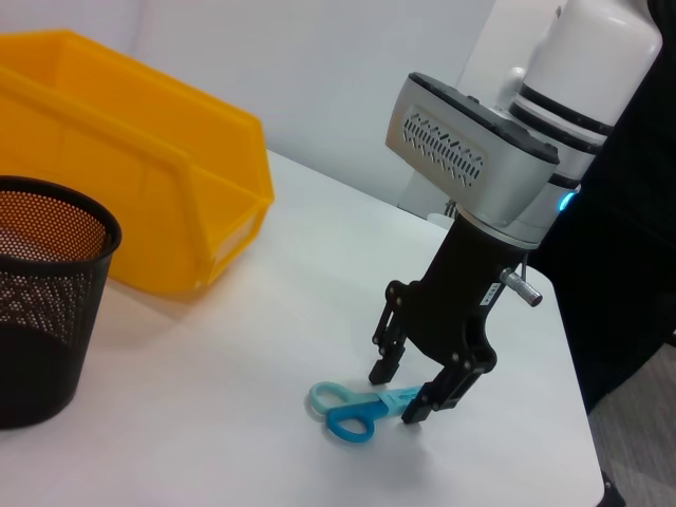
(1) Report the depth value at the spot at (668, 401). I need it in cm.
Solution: 246.4 cm
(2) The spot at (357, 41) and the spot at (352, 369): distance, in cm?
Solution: 47.2 cm
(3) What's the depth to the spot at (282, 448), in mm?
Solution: 390 mm
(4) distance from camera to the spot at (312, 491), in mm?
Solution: 370 mm
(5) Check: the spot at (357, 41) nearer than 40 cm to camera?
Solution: no
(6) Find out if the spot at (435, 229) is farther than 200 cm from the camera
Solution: no
